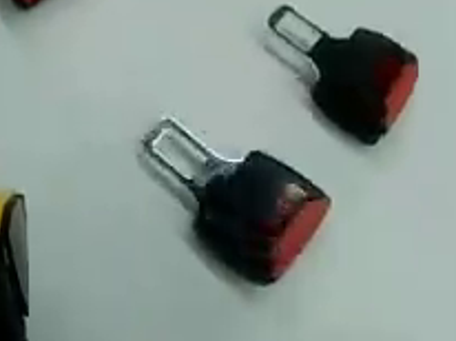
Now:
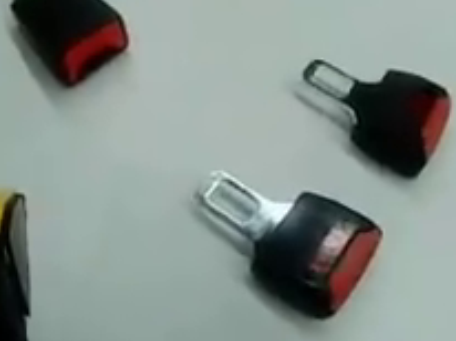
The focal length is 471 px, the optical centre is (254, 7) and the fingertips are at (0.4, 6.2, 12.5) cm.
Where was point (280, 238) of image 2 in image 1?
[227, 197]
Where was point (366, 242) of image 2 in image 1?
[314, 210]
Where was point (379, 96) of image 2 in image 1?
[345, 53]
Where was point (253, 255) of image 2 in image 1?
[197, 212]
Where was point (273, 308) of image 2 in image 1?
[214, 269]
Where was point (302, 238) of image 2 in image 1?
[250, 200]
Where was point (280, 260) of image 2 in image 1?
[225, 220]
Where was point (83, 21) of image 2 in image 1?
out of view
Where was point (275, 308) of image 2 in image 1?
[216, 269]
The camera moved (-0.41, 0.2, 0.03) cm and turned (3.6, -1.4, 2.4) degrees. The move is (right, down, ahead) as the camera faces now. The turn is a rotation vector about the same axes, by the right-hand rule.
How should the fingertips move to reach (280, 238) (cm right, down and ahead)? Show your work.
In image 1: (227, 197)
Lens distortion: too large to triangulate
Depth ~ 19.5 cm
Right of the camera ~ 1.2 cm
Down from the camera ~ 10.4 cm
Offset = (right, down, depth) - fingertips = (1.2, 10.4, 19.5) - (0.4, 6.2, 12.5) = (0.8, 4.2, 7.0) cm
Between the fingers? no
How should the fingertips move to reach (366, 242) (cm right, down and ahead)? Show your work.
In image 1: (314, 210)
Lens distortion: too large to triangulate
Depth ~ 19.3 cm
Right of the camera ~ 5.2 cm
Down from the camera ~ 10.8 cm
Offset = (right, down, depth) - fingertips = (5.2, 10.8, 19.3) - (0.4, 6.2, 12.5) = (4.8, 4.6, 6.8) cm
Between the fingers? no
